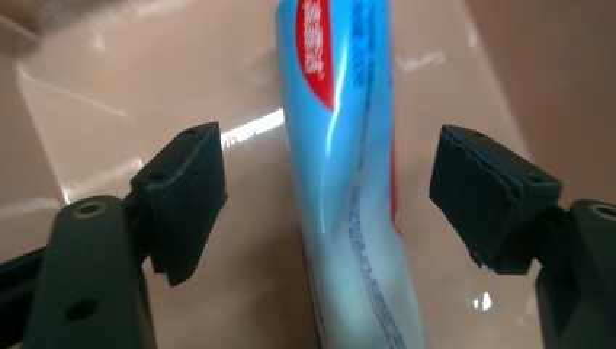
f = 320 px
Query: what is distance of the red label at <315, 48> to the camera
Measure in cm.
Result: 8.1 centimeters
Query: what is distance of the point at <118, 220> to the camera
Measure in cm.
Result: 6.9 centimeters
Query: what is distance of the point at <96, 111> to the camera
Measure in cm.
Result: 12.8 centimeters
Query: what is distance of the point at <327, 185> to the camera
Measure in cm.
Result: 8.3 centimeters
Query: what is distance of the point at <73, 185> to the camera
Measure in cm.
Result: 12.6 centimeters
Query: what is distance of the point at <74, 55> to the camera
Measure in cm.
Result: 12.7 centimeters
